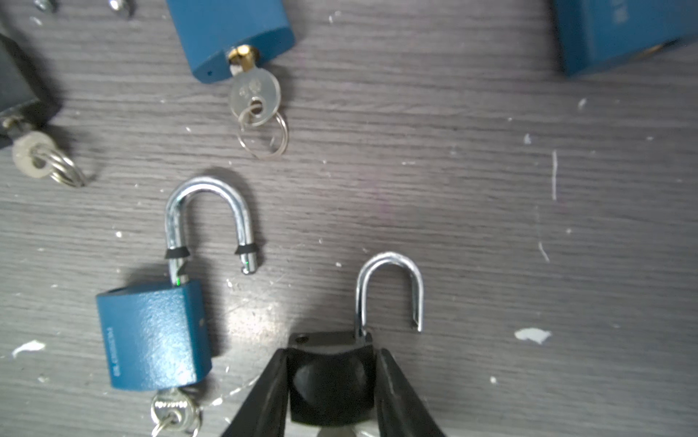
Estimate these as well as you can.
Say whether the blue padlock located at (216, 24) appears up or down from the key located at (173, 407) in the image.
up
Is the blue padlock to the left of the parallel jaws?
yep
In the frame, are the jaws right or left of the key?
right
